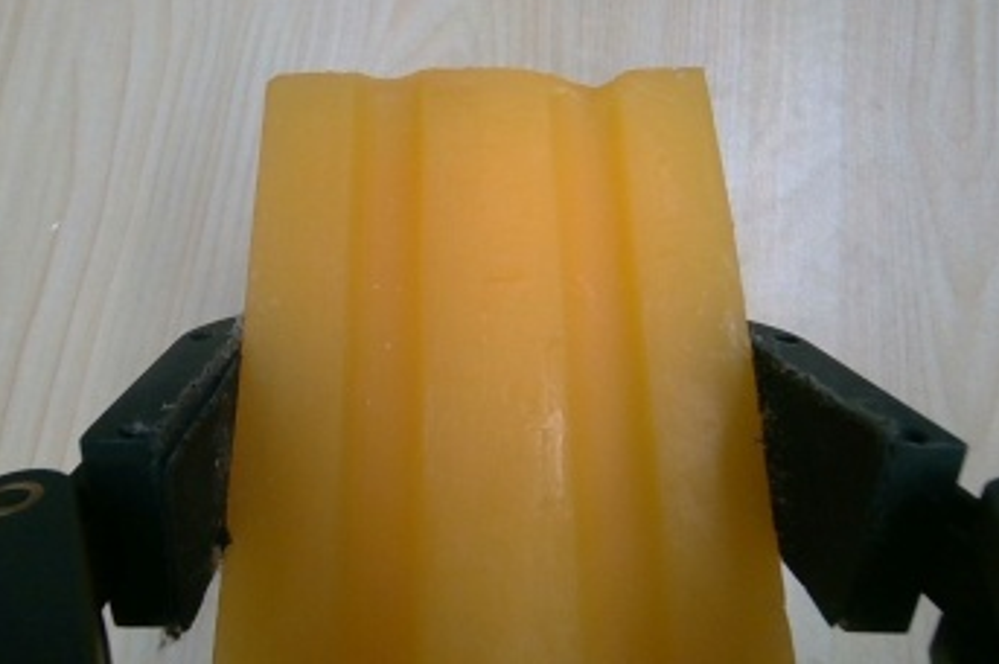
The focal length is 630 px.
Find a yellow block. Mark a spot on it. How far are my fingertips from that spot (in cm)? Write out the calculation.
Where the fingertips would meet: pixel (482, 356), depth ≈ 11.4 cm
Yellow block: pixel (502, 511), depth ≈ 7.6 cm
Forward = object depth − fingertip depth = 7.6 − 11.4 = -3.8 cm
Right of the fingertips ≈ -0.1 cm
Down from the fingertips ≈ 1.6 cm
Distance = √(forward² + right² + down²) = √((-3.8)² + (-0.1)² + 1.6²) = 4.1 cm
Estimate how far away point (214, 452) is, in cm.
7.5
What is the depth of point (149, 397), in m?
0.07
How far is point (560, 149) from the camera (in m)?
0.09
